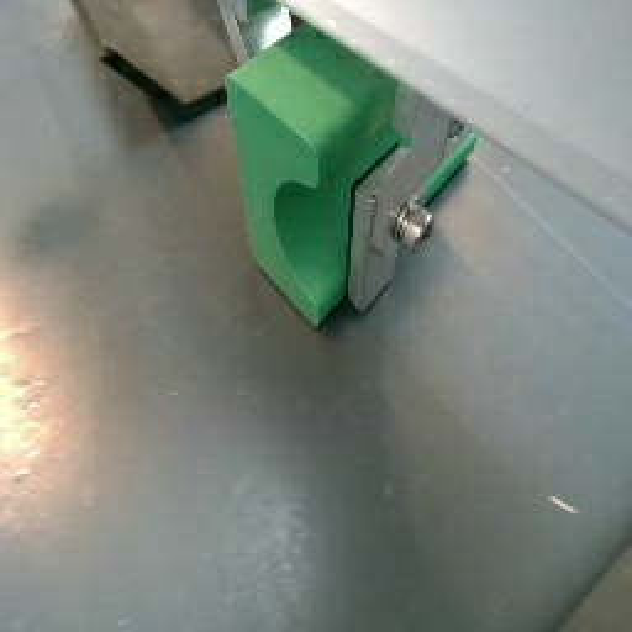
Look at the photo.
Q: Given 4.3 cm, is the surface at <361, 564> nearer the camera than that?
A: No
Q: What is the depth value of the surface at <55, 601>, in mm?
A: Roughly 104 mm
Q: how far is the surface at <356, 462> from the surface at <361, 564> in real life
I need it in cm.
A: Roughly 2.1 cm
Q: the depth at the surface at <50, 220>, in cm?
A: Roughly 16.7 cm
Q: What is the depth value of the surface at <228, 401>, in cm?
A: Roughly 12.8 cm
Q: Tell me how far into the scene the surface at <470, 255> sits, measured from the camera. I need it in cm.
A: Roughly 15.2 cm
